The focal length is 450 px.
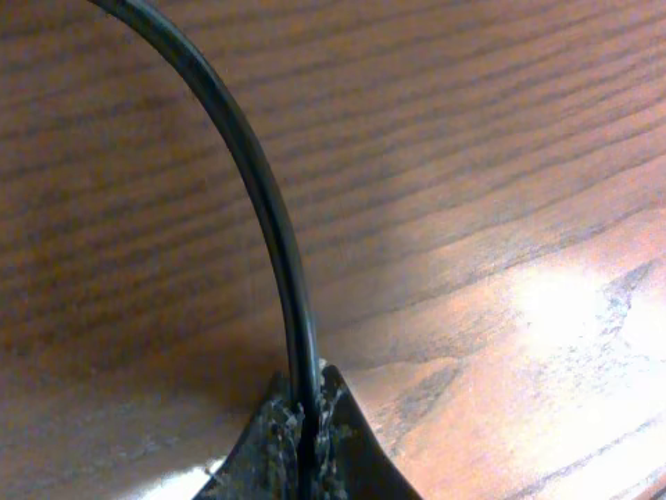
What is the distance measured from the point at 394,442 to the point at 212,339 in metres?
0.05

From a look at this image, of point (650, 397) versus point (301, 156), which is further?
point (650, 397)

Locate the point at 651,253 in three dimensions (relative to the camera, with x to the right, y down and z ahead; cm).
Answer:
(9.9, 0.1, 14.9)

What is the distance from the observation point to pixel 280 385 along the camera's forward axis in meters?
0.09

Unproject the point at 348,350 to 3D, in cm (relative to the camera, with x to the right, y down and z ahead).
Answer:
(0.3, 2.3, 10.4)

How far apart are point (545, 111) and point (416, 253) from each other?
0.05 meters

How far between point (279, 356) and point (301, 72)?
6.0 cm

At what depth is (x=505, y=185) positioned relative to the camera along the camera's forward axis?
12.0 cm

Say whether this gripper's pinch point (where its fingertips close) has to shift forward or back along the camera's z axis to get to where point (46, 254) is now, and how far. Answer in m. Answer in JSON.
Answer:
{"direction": "back", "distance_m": 0.019}

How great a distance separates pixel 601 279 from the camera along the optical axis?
0.460 feet

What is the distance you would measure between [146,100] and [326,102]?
0.04 metres

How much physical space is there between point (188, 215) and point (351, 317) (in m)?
0.04

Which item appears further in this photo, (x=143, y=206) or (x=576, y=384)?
(x=576, y=384)

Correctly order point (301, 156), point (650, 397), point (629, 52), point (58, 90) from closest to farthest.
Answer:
point (58, 90) → point (301, 156) → point (629, 52) → point (650, 397)

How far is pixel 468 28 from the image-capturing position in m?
0.11

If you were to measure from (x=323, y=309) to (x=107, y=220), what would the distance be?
48 millimetres

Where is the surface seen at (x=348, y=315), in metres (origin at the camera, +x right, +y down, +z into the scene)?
(0.003, 0.015, 0.104)

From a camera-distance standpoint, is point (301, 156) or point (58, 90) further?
point (301, 156)

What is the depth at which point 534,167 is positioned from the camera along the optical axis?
124 millimetres

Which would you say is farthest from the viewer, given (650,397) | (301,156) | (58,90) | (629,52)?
(650,397)

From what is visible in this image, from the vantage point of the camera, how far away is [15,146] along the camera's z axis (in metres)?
0.07

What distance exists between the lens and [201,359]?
3.52 inches

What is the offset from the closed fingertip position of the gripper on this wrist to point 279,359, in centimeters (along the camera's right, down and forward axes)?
(-0.2, -1.1, 0.3)

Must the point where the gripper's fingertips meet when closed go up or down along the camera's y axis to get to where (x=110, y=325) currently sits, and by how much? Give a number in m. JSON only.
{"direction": "up", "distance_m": 0.020}

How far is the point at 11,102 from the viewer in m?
0.07

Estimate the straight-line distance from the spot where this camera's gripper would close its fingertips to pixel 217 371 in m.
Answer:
0.02

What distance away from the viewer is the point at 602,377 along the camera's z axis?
0.476 ft
